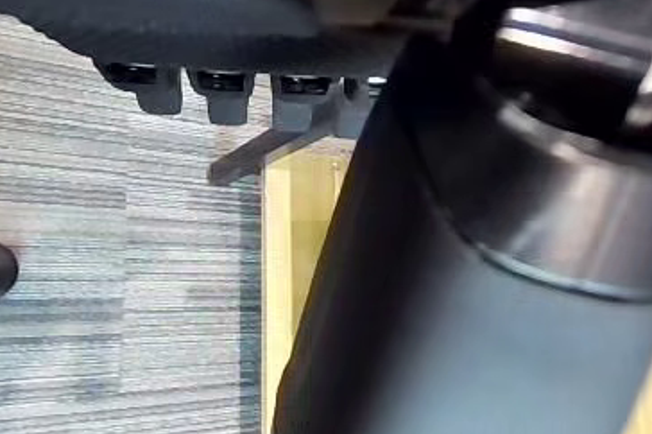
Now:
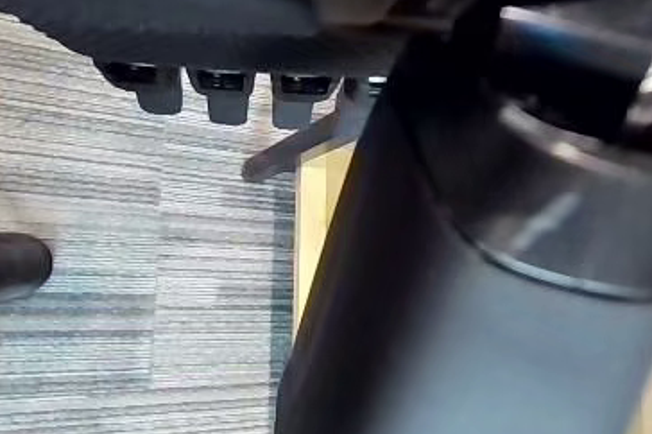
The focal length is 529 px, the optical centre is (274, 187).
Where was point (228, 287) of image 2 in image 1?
[196, 289]
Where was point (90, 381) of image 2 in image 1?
[59, 386]
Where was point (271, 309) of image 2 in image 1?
[239, 310]
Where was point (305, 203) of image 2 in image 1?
[270, 205]
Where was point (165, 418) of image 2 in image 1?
[136, 422]
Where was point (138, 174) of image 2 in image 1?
[104, 179]
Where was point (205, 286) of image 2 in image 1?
[173, 289]
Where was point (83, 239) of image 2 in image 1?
[49, 245]
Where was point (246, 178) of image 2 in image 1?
[211, 181]
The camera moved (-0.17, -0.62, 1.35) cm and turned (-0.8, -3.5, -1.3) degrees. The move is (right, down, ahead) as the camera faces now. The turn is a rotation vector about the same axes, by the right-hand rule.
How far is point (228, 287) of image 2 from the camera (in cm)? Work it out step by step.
In image 1: (196, 289)
Lens distortion: small
Corrected for the turn = (196, 289) rotated by (0.8, 3.5, 1.3) degrees = (227, 279)
Parallax in y = 279 - 287 = -8 px, too small to triangulate
Estimated depth ≈ 59.3 cm
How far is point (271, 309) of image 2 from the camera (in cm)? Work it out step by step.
In image 1: (239, 310)
Lens distortion: small
Corrected for the turn = (239, 310) rotated by (0.8, 3.5, 1.3) degrees = (269, 302)
Parallax in y = 302 - 309 = -7 px, too small to triangulate
Estimated depth ≈ 61.0 cm
